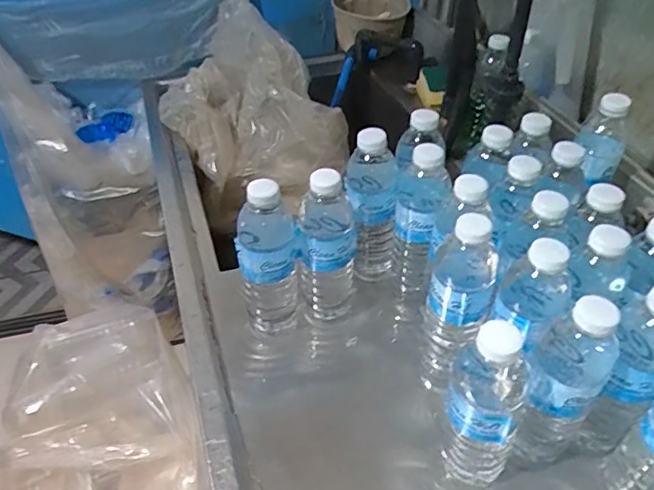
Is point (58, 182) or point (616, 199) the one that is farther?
point (58, 182)

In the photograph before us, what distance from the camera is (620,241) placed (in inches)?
18.07

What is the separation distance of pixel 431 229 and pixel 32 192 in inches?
43.80

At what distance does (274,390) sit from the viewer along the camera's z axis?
60.3 centimetres

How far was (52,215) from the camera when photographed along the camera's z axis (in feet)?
4.269

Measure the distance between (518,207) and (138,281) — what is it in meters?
1.074

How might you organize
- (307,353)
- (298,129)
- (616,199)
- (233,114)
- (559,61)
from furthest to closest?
(233,114) > (298,129) > (559,61) > (307,353) > (616,199)

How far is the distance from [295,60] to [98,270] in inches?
30.11

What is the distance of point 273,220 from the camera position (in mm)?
547

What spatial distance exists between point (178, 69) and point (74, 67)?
267 millimetres

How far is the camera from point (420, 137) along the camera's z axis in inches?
24.36

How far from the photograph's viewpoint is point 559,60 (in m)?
0.819

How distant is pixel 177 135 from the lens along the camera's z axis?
998 mm

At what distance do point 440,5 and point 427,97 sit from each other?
15.01 inches

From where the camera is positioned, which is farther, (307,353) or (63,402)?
(63,402)

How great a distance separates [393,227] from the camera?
65.0cm

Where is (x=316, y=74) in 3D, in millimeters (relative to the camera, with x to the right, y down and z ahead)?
(-24, -391, 1212)

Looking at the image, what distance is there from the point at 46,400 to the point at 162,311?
0.493 meters

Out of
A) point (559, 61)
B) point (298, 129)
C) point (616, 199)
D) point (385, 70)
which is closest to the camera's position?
point (616, 199)

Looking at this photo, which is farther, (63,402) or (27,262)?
(27,262)

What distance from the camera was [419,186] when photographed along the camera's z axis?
23.03 inches

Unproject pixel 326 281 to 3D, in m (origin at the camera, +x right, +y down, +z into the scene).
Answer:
(-0.001, 0.043, 0.612)

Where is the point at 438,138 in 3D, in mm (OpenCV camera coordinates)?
(132, -127, 626)
